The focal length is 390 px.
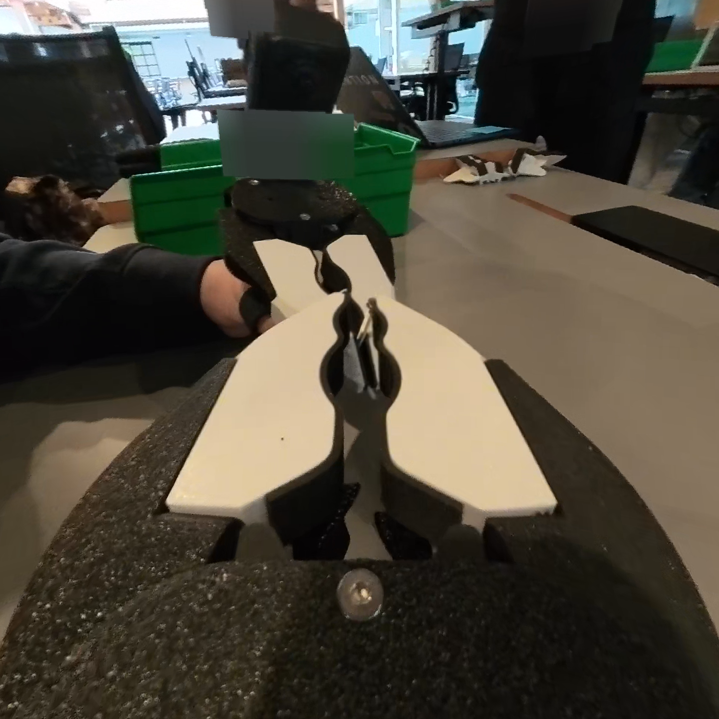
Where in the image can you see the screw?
[366,323]

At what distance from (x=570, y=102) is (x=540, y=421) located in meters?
1.059

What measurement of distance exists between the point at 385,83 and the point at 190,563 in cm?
77.5

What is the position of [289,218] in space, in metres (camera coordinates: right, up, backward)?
(-0.037, 0.077, -0.202)

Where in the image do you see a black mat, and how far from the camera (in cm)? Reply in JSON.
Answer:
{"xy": [709, 251], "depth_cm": 36.5}

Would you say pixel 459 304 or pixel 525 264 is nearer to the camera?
pixel 459 304

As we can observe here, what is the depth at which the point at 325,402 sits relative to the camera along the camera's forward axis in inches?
3.29

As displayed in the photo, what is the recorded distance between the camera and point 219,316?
0.266 metres

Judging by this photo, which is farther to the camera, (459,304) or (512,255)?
(512,255)

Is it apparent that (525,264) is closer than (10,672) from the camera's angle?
No

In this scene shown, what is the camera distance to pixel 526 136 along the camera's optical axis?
35.53 inches

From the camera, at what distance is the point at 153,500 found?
0.216ft

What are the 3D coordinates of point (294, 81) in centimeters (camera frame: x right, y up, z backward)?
(-3.0, 13.4, -17.4)

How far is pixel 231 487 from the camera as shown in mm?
68

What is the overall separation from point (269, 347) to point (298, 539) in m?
0.113

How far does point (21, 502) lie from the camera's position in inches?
7.96

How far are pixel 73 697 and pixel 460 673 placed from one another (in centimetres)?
4.1

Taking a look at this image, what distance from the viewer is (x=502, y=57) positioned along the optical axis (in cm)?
85.1

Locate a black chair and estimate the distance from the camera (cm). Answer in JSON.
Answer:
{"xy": [39, 101], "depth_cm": 106.0}

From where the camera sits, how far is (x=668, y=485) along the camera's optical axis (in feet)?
0.604
